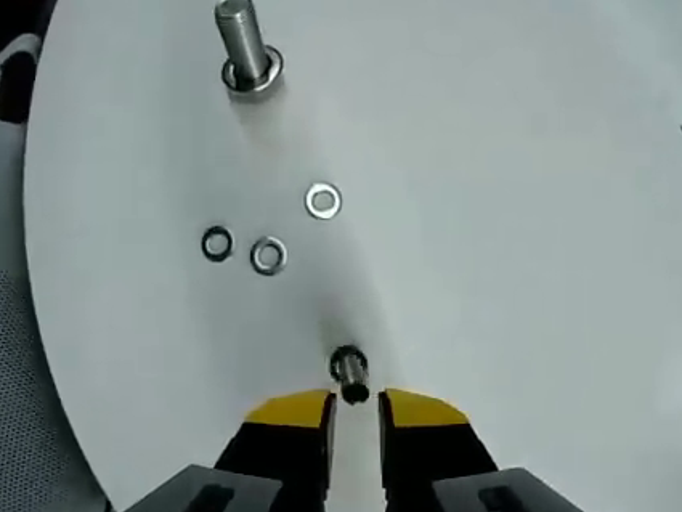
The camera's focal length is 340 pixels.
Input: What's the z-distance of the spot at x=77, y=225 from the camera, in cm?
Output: about 17.3 centimeters
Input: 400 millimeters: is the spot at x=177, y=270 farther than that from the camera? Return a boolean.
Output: false
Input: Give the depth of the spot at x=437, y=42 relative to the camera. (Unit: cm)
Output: about 19.4 centimeters
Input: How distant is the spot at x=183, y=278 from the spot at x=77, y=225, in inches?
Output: about 3.6 inches
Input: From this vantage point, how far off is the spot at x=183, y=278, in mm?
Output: about 170 millimeters
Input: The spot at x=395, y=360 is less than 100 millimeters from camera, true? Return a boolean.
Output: false
